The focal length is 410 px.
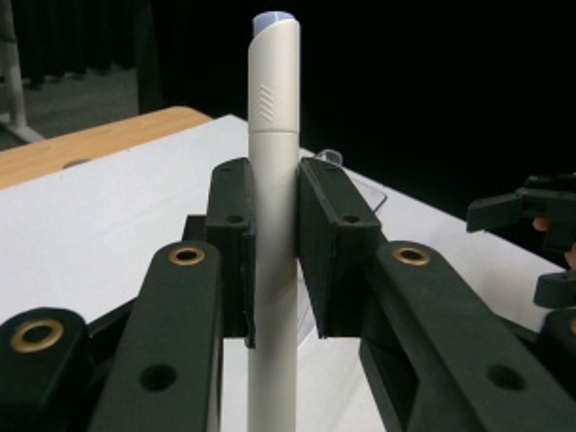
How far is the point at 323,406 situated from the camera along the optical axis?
0.861ft

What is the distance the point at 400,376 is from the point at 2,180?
445mm

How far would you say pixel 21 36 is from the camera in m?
1.83

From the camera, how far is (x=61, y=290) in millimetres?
280

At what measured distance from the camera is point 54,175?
1.271 ft

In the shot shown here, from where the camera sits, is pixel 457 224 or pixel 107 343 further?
pixel 457 224

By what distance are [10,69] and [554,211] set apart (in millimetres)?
1771

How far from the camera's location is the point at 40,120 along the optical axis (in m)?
1.73

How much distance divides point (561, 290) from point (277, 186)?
22.5 centimetres

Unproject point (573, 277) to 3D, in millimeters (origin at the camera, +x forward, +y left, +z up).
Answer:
(249, -159, -35)

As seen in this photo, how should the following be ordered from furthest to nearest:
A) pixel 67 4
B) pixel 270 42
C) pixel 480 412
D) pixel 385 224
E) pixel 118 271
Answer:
1. pixel 67 4
2. pixel 385 224
3. pixel 118 271
4. pixel 270 42
5. pixel 480 412

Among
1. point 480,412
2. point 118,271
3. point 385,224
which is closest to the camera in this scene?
point 480,412

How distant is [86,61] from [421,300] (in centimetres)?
259.8

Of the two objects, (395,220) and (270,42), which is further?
(395,220)

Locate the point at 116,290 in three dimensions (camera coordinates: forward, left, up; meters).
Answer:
(0.293, 0.128, -0.056)

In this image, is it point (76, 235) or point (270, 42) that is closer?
point (270, 42)

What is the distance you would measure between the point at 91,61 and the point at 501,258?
2.43 metres

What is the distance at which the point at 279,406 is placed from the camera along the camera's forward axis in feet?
0.32

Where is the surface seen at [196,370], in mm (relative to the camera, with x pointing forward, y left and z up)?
(48, 11, -18)

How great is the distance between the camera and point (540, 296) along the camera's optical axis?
0.26 m

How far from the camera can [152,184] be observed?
1.378 feet

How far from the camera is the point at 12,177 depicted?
39.4cm

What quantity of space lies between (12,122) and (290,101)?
1.87 metres
